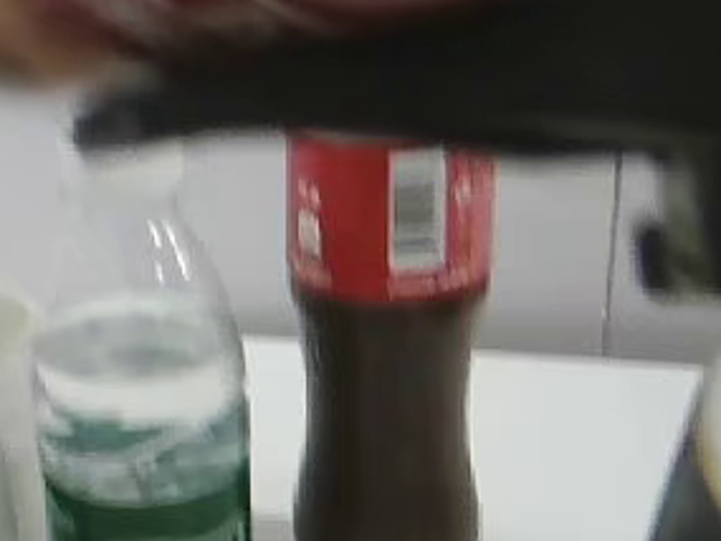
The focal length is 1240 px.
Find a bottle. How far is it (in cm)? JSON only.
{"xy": [388, 226], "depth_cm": 35.7}
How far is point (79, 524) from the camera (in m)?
0.34
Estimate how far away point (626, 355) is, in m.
0.61
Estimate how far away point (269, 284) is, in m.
0.65
